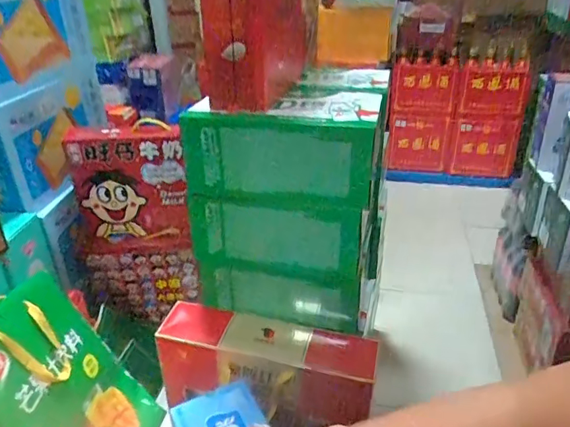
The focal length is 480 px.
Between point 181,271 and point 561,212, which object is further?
point 181,271

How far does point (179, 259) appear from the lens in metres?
1.227

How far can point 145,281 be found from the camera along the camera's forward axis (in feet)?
4.026

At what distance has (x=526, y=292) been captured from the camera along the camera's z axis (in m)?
1.420

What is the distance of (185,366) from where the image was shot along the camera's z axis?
0.986 m

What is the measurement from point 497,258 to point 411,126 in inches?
30.24

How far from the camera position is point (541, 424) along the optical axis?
29.1 cm

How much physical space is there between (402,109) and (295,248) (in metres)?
1.268

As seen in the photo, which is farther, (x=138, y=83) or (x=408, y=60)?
(x=138, y=83)

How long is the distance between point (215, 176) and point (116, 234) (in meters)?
0.444

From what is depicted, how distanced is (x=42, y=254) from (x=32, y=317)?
0.228 metres

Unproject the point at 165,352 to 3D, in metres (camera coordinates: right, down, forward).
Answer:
(-0.244, 0.286, 0.986)

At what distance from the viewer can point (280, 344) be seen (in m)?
0.959

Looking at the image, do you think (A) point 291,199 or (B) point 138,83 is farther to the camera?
(B) point 138,83

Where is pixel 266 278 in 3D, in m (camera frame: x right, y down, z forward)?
(-0.038, 0.137, 1.012)

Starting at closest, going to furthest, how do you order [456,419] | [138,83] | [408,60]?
[456,419] < [408,60] < [138,83]

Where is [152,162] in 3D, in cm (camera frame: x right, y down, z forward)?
(-30.8, -11.9, 111.8)

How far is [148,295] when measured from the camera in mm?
1239

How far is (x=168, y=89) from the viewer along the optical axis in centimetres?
226.7

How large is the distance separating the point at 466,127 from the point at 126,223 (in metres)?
1.446

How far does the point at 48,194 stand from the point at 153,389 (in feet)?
1.828

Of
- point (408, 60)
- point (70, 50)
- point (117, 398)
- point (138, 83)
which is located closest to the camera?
point (117, 398)

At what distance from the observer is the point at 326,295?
1033 mm
